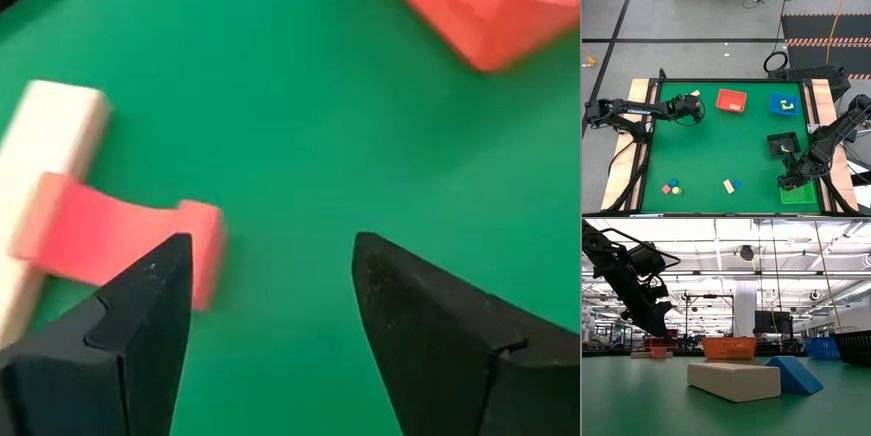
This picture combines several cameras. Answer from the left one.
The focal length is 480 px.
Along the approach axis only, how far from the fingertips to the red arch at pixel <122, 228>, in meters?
0.05 meters more.
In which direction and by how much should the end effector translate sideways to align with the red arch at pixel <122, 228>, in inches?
Roughly 2 inches to the left.
